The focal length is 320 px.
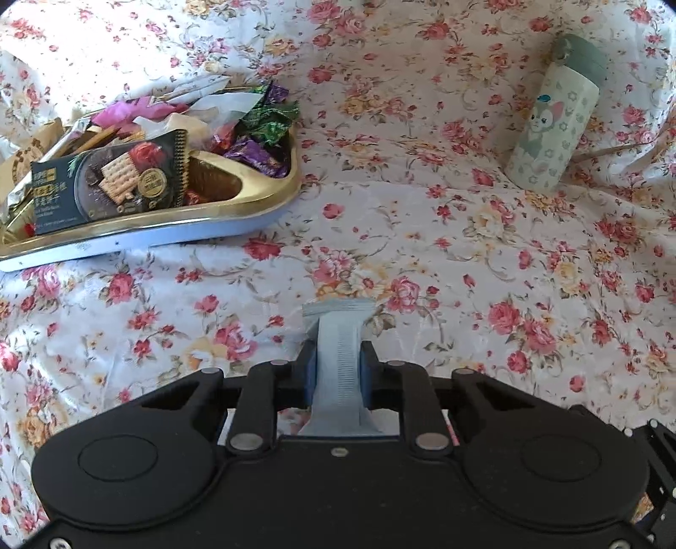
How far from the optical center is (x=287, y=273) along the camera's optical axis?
195 mm

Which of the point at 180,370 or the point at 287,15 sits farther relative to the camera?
the point at 287,15

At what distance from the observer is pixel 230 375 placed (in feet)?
0.51

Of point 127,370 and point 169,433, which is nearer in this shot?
point 169,433

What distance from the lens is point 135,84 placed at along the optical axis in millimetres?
249

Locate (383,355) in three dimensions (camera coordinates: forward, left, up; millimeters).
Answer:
(173, -24, -46)

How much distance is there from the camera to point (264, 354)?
0.17 m

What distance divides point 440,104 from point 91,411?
419mm

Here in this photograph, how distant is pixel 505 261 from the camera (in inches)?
8.67

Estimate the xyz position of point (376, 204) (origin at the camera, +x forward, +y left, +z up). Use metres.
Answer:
(0.236, -0.027, 0.054)

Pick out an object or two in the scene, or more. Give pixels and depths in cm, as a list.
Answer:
- mint-green bottle (554, 123): 23.8 cm
- pale grey-blue snack packet (338, 359): 12.3 cm

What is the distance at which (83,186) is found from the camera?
15.4cm

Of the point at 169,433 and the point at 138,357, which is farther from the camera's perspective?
the point at 138,357

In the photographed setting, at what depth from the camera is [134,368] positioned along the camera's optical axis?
0.15 metres

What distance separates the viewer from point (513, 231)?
238 millimetres

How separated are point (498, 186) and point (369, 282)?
0.622 ft

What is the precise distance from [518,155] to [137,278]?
372 mm

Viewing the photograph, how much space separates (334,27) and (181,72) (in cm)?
17.6
